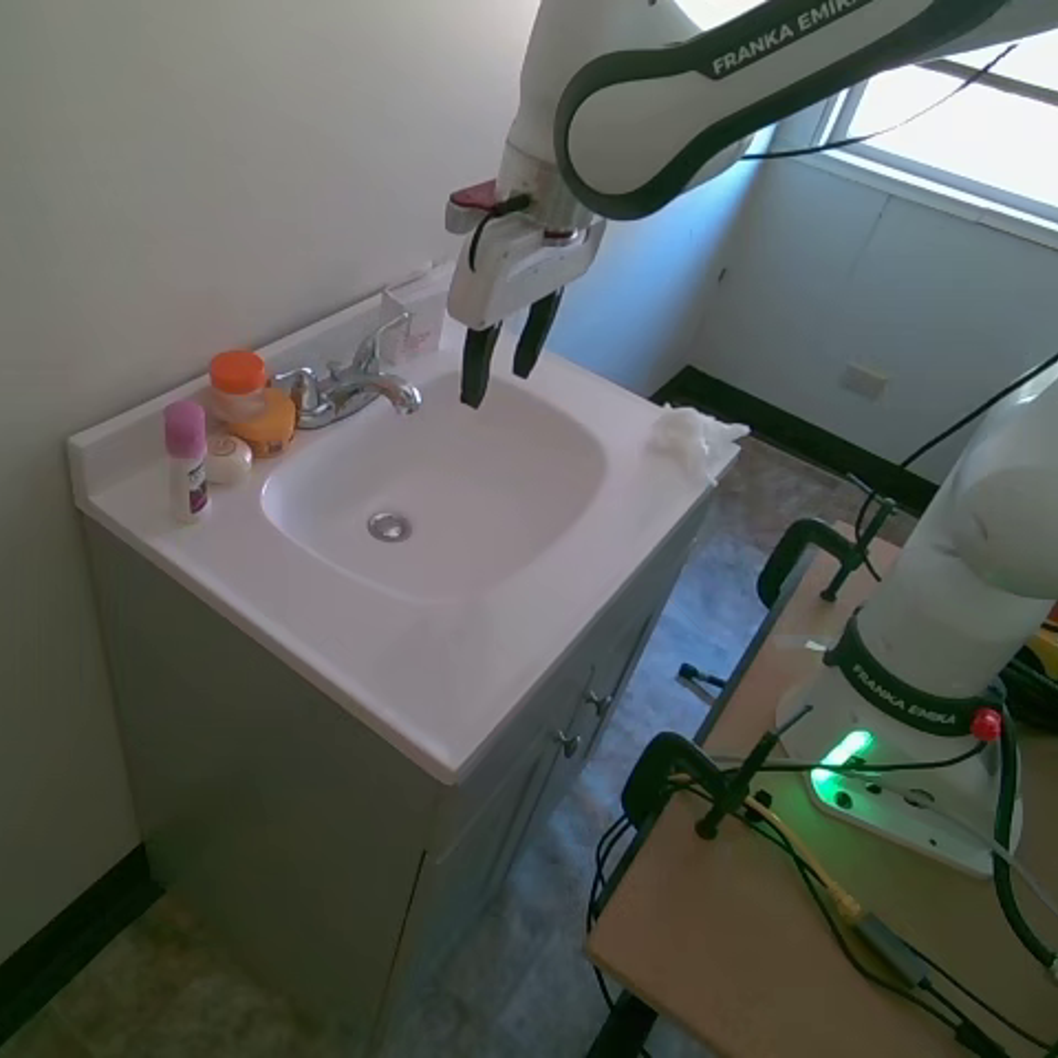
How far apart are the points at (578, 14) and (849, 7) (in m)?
0.20
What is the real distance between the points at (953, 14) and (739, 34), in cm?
10.6
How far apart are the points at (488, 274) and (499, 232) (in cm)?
3.3
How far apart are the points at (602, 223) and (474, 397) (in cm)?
19.4
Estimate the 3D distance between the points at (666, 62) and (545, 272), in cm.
23.8
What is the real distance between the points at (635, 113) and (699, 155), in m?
0.05
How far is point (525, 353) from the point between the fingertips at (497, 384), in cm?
4.5
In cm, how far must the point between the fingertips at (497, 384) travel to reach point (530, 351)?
4.8
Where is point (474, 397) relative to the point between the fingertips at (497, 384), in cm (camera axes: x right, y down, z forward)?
-2.4, 1.9, -3.9
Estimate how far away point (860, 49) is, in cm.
47.6
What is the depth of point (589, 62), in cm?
61.5
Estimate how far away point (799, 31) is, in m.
0.48
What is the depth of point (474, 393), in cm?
79.3
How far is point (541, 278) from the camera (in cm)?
74.7
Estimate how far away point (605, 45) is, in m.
0.61
